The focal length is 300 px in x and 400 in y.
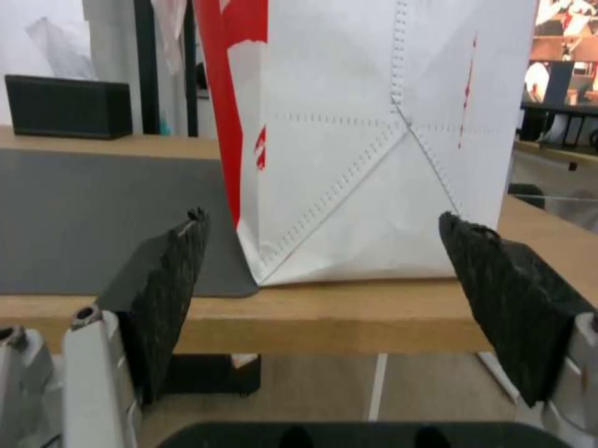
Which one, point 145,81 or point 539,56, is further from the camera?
point 539,56

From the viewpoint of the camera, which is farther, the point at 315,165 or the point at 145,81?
the point at 145,81

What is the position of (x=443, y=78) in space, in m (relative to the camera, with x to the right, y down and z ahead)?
(0.100, -0.076, 0.210)

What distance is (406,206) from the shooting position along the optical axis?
0.220 metres

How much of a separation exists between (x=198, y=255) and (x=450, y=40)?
0.651 ft

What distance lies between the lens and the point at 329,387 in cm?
126.1

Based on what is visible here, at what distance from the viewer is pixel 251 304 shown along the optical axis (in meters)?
0.209

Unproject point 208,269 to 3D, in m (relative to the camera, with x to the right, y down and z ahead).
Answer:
(-0.073, 0.027, 0.242)

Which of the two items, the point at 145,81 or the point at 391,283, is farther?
the point at 145,81

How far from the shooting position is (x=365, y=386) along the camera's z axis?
1.279 meters

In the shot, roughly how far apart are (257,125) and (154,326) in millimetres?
145

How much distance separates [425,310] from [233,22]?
0.203m

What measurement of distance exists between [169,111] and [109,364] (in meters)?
1.175

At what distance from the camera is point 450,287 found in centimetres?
23.8

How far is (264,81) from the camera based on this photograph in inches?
8.05

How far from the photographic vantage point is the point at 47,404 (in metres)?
0.073

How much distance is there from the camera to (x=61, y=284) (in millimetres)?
219
